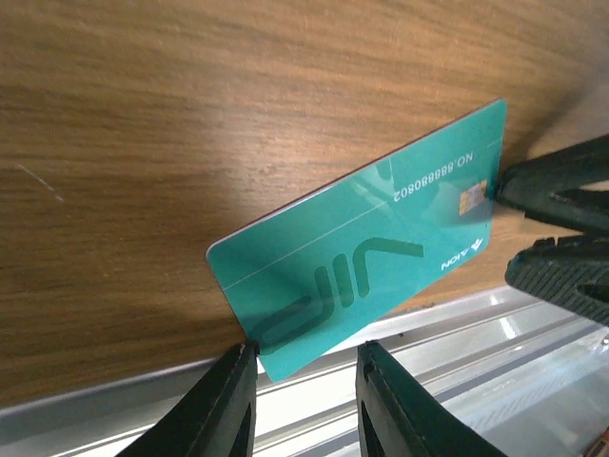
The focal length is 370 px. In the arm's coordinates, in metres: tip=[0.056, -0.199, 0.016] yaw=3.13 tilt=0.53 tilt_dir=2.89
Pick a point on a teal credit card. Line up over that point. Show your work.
Teal credit card: pixel (318, 268)
Spot straight below the gripper: (289, 342)
Offset right in the image ≈ 0.009 m
Offset up in the image ≈ 0.022 m
Image right, in the arm's axes = (cos(yaw), sin(yaw)) = (cos(3.13), sin(3.13)) = (-1.000, 0.012)
Image up, in the arm's axes = (-sin(yaw), cos(yaw)) = (-0.012, -1.000)
Move = offset right × image right + offset up × image up = 0.009 × (-1.000, 0.012) + 0.022 × (-0.012, -1.000) = (-0.009, -0.022) m
Goal = tip + move = (0.056, -0.199) + (-0.009, -0.022) = (0.047, -0.221) m
Distance to move = √((-0.009)² + (-0.022)²) = 0.024 m
Lined up to begin with (within 0.02 m)? 0.024 ≥ 0.02, so no
